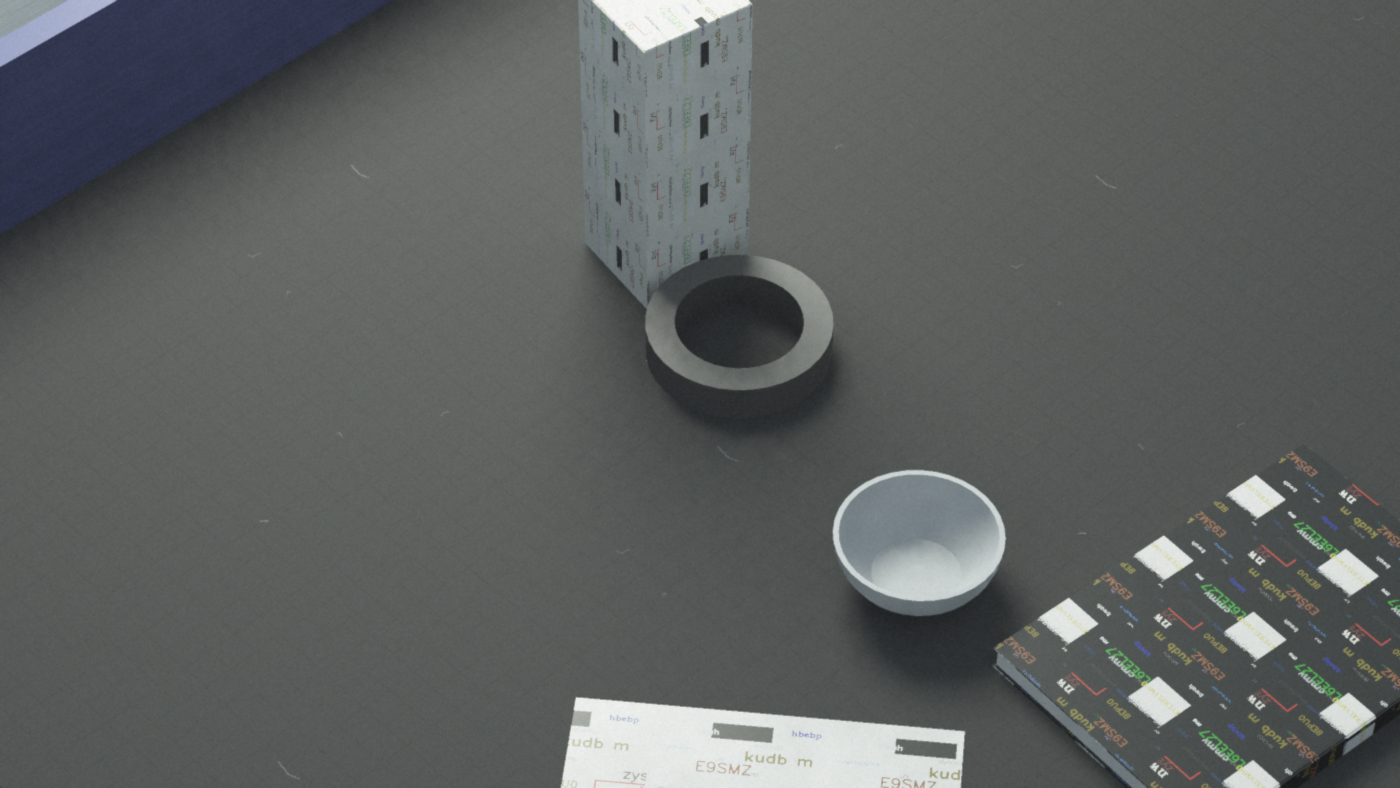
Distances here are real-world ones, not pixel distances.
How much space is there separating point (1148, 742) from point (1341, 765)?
0.345 feet

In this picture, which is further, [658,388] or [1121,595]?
[658,388]

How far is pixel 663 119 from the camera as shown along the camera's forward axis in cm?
203.4

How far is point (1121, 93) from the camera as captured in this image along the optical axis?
2.270m

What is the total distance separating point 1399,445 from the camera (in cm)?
206.6

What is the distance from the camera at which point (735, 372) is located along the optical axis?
81.52 inches

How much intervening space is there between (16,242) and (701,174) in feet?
1.400

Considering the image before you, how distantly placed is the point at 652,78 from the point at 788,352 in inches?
7.37

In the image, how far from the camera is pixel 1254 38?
2.306 meters

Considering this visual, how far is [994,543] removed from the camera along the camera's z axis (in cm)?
198.0

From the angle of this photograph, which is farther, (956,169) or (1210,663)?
(956,169)

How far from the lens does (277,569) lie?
6.562 ft

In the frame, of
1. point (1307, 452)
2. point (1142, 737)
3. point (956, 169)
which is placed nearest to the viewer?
point (1142, 737)

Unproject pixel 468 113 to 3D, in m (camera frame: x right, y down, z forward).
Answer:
(-0.146, -0.176, 2.256)

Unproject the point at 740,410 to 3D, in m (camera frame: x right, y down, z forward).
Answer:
(0.023, 0.010, 2.074)

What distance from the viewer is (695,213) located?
210.6cm

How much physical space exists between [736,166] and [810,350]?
0.117 metres
